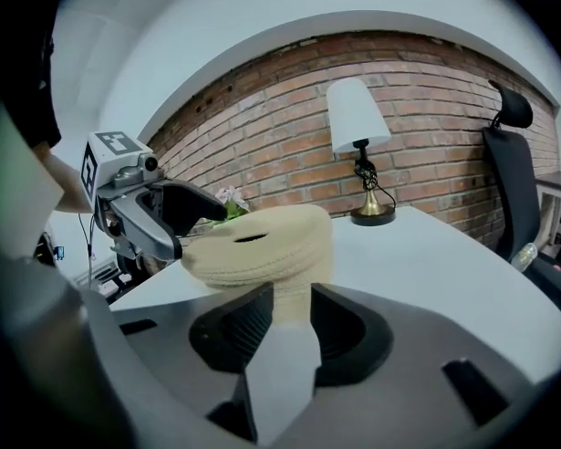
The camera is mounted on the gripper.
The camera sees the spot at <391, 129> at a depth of 0.320 m.
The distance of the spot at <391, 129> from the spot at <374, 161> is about 0.132 m.
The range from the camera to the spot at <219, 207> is 0.180 m.
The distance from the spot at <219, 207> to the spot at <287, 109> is 0.460 m.
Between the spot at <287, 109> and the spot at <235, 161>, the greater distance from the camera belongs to the spot at <235, 161>.
